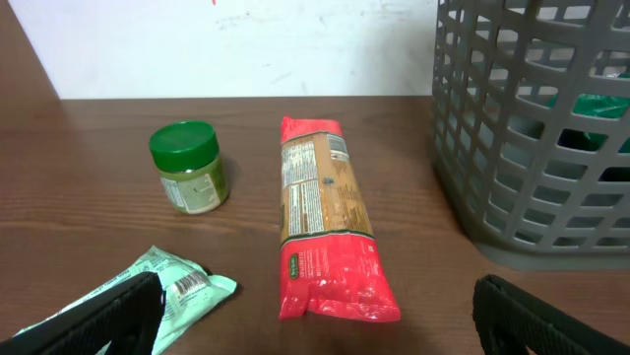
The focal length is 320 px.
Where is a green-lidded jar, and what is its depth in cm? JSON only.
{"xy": [182, 144], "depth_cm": 31.6}
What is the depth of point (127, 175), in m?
0.42
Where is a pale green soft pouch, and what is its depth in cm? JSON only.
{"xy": [195, 290], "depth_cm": 24.0}
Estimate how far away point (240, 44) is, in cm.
56.2
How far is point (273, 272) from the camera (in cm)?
29.0
